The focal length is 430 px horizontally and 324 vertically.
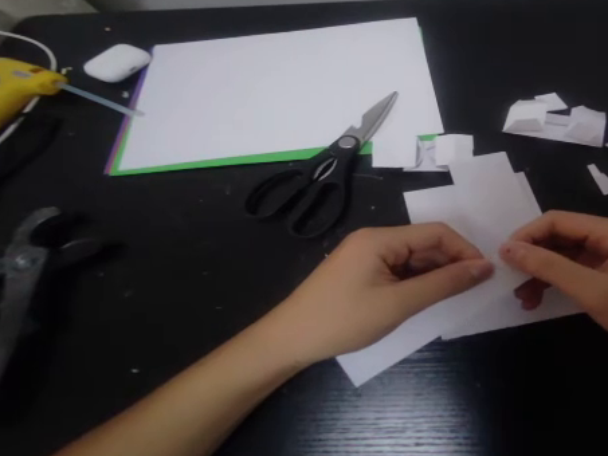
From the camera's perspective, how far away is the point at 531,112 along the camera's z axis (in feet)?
1.054

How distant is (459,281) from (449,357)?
0.382 m

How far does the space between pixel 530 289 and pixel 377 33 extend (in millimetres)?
380

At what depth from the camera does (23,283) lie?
0.414 meters

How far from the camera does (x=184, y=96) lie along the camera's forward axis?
1.520 feet

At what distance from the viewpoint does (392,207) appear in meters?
0.353

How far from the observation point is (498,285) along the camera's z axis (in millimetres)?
255

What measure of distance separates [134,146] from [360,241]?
290 mm

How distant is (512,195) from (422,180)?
3.03 inches

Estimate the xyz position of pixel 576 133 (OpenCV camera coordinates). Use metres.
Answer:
(0.223, -0.100, 0.304)

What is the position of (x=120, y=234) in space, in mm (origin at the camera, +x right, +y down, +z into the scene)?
(-138, 2, 419)

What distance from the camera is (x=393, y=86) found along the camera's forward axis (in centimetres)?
38.5

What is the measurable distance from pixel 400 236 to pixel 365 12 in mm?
1247

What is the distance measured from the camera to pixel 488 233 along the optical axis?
31.2cm

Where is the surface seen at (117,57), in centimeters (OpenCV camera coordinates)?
(-18.9, -23.7, 49.2)

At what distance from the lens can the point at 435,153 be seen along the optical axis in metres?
0.342

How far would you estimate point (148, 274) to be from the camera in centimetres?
40.2
